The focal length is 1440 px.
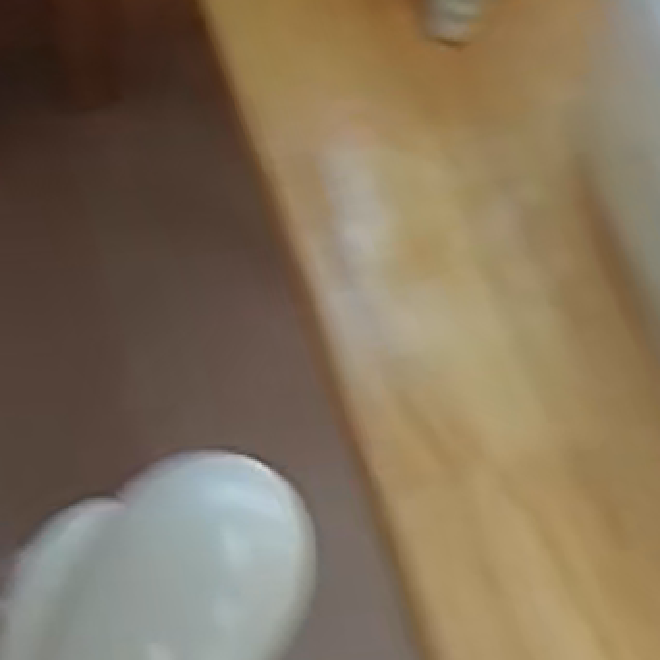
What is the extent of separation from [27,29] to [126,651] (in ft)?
2.917

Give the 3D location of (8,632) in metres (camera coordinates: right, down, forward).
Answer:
(-0.067, 0.063, 0.298)

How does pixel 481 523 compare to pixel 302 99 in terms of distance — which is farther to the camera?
pixel 302 99

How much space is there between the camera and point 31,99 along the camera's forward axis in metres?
1.229

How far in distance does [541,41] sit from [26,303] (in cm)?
90.9

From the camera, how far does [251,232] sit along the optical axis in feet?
4.305

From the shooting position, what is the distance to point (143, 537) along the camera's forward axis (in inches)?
11.26

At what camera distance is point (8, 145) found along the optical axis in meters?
1.299

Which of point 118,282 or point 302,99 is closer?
point 302,99

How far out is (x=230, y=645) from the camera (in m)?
0.291

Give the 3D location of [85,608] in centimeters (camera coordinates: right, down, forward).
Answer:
(-5.0, 5.7, 29.4)

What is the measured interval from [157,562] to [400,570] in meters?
0.163

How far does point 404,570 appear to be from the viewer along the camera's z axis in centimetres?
43.9

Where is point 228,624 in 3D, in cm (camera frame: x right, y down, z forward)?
(-2.0, 5.8, 28.9)

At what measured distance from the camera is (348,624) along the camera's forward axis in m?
1.275

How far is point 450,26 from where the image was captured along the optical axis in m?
0.535

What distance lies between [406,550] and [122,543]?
0.548 ft

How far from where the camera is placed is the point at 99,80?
45.49 inches

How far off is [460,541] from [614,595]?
0.160 feet

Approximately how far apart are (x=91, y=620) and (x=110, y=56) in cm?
88.8

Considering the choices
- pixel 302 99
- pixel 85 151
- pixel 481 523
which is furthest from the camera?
pixel 85 151

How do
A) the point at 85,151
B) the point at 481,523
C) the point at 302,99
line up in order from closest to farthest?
the point at 481,523 → the point at 302,99 → the point at 85,151
